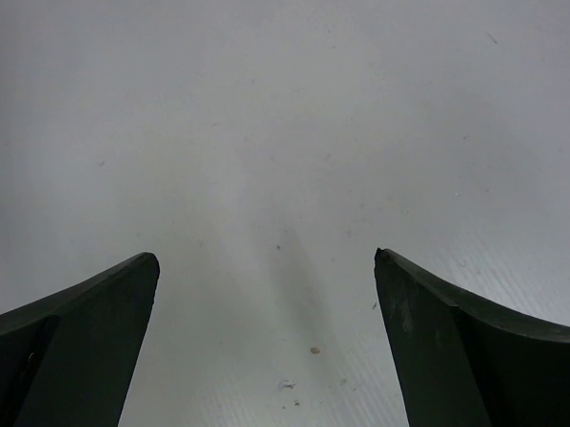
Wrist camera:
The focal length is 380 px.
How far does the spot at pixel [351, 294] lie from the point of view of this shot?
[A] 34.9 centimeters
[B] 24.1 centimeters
B
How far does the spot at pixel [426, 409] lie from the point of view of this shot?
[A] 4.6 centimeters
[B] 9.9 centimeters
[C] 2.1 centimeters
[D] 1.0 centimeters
B
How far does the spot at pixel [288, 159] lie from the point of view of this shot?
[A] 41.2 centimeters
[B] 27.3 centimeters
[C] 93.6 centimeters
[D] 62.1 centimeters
B
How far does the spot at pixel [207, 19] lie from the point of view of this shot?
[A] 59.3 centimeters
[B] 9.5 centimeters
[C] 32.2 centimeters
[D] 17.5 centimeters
C
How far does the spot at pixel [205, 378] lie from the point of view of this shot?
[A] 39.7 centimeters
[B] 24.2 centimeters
B
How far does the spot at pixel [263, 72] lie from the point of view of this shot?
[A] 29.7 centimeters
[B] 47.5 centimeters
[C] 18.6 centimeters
A
